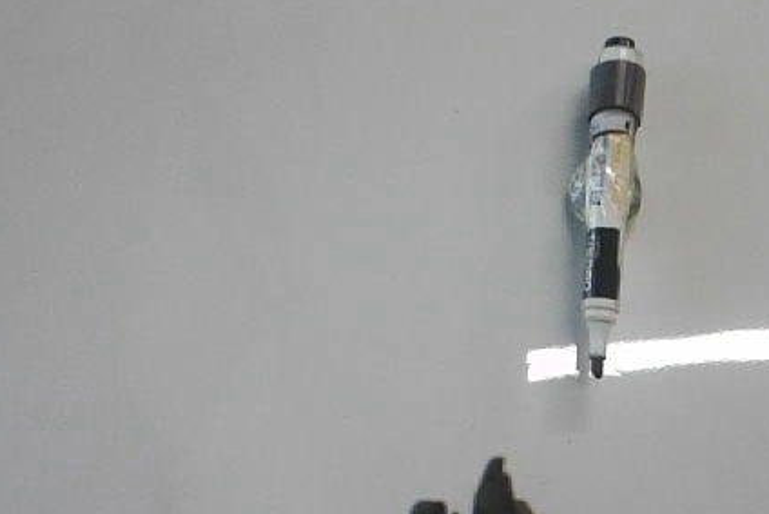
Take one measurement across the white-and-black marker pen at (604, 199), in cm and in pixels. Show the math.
Actual size ~ 13.3 cm
Opposite edges: (597, 376), (612, 39)
Size in pixels = sqrt((612 - 597)**2 + (376 - 39)**2) = 337 px
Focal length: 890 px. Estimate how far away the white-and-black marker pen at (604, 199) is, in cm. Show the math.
Depth = focal length * actual size / size in pixels = 890 * 13.3 / 337 = 35.1 cm
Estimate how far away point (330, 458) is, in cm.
36.6
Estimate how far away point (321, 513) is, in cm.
36.3
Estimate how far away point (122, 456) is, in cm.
36.8
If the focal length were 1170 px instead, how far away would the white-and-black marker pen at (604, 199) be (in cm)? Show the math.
Depth = focal length * actual size / size in pixels = 1170 * 13.3 / 337 = 46.2 cm
